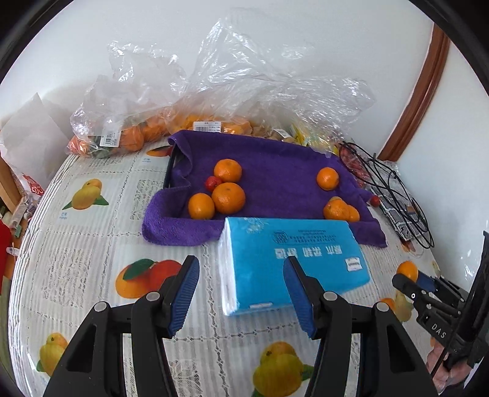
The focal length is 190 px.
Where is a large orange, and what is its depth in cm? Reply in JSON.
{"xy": [228, 170], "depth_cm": 26.4}
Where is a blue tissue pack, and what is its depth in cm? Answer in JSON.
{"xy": [253, 248], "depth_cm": 15.7}
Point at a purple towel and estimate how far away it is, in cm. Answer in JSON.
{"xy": [279, 185], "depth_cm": 31.2}
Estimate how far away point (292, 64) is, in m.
0.231
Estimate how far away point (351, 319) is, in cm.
5.7
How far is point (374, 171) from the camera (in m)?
0.403
